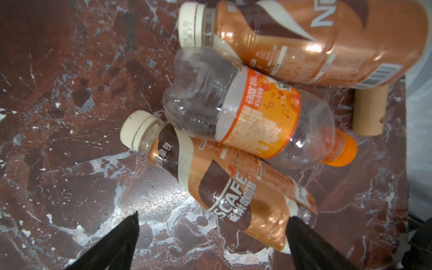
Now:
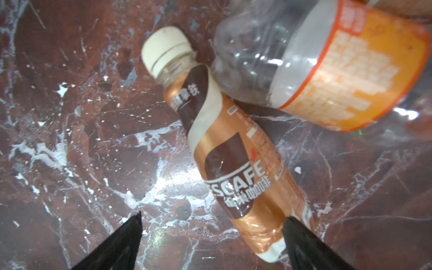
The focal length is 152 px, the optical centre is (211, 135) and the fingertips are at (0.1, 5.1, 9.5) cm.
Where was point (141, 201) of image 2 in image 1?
[94, 235]
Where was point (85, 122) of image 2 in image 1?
[26, 152]
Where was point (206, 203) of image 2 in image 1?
[168, 225]
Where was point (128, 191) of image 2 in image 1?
[79, 226]
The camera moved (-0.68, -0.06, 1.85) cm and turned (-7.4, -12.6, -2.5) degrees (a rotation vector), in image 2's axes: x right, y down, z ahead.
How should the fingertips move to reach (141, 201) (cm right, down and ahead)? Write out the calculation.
Same point in image 1: (94, 235)
Lens distortion: small
Corrected for the turn = (94, 235) rotated by (7.4, 12.6, 2.5) degrees = (143, 195)
Parallax in y = 195 - 201 = -6 px, too small to triangulate
Estimated depth ~ 18.0 cm
Right of the camera ~ -8.3 cm
Down from the camera ~ 7.2 cm
From the fingertips = (right, down, depth) - fingertips = (-8.3, 7.2, 18.0) - (0.1, 5.1, 9.5) = (-8.4, 2.1, 8.5) cm
Between the fingers? no
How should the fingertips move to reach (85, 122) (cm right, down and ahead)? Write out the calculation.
Same point in image 1: (26, 152)
Lens distortion: small
Corrected for the turn = (26, 152) rotated by (7.4, 12.6, 2.5) degrees = (92, 125)
Parallax in x = 92 - 85 = 7 px, too small to triangulate
Estimated depth ~ 15.9 cm
Right of the camera = (x - centre x) * depth / focal length = (85 - 211) * 15.9 / 152 = -13.2 cm
Down from the camera = (y - centre y) * depth / focal length = (122 - 135) * 15.9 / 152 = -1.4 cm
From the fingertips = (right, down, depth) - fingertips = (-13.2, -1.4, 15.9) - (0.1, 5.1, 9.5) = (-13.3, -6.5, 6.4) cm
Between the fingers? no
